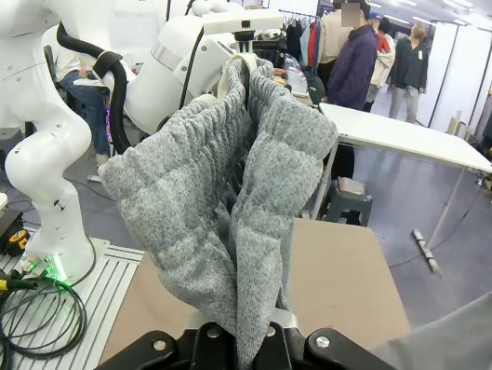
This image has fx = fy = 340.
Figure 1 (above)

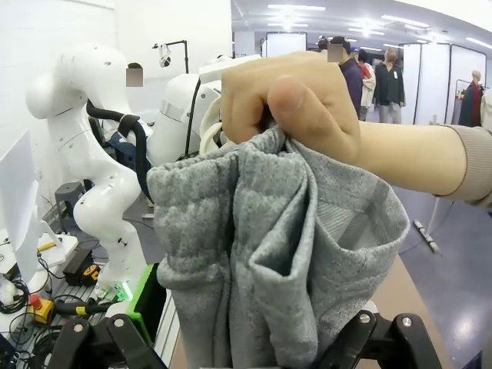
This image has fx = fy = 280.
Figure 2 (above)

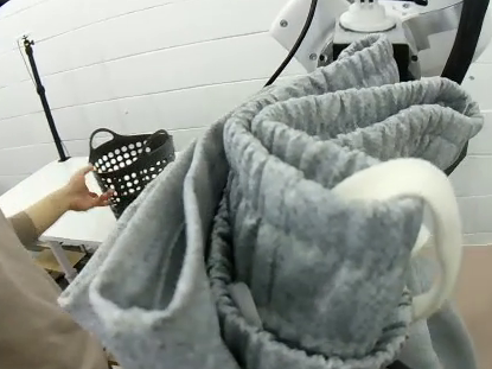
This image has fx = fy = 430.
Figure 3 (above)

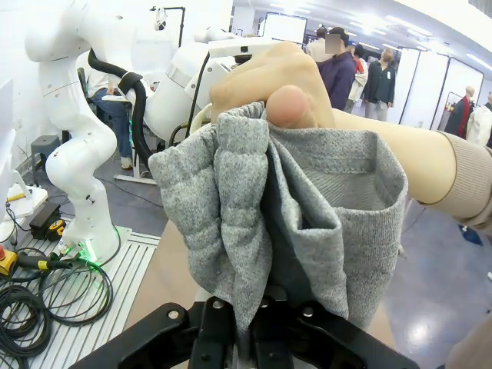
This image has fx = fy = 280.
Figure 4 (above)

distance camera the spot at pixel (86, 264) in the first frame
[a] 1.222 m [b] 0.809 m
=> [b] 0.809 m
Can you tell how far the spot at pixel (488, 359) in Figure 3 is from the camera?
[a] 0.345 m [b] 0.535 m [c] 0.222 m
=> [b] 0.535 m
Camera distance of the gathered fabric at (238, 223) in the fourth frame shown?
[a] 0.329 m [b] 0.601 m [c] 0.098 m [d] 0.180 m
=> [c] 0.098 m
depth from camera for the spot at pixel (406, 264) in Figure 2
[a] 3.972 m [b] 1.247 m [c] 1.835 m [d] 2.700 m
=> [c] 1.835 m
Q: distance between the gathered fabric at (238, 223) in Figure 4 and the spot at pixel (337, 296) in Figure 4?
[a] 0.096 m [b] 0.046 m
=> [b] 0.046 m
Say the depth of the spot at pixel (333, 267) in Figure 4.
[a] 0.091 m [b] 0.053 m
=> [a] 0.091 m
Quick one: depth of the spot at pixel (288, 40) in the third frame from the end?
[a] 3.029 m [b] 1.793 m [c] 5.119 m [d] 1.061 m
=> [c] 5.119 m
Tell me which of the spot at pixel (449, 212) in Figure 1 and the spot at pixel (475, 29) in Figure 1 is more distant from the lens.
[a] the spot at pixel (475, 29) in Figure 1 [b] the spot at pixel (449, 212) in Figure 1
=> [a] the spot at pixel (475, 29) in Figure 1
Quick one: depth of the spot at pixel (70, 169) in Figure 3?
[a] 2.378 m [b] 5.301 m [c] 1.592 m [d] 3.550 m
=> [c] 1.592 m
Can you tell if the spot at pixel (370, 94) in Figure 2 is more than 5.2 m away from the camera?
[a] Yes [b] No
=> [b] No
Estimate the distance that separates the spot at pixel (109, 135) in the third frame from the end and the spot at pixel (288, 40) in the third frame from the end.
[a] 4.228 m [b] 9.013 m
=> [a] 4.228 m
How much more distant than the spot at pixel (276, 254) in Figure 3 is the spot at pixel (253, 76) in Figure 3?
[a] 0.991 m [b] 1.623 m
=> [b] 1.623 m
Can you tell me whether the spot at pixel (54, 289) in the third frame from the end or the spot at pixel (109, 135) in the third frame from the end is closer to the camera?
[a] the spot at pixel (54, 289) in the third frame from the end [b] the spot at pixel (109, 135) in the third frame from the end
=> [a] the spot at pixel (54, 289) in the third frame from the end
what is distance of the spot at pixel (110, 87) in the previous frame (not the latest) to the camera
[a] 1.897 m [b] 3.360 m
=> [a] 1.897 m
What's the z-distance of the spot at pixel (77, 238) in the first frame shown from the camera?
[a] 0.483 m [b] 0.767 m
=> [b] 0.767 m
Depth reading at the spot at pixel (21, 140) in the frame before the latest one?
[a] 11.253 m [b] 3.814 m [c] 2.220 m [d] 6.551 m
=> [c] 2.220 m
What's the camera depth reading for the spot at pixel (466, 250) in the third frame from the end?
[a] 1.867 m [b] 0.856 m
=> [a] 1.867 m
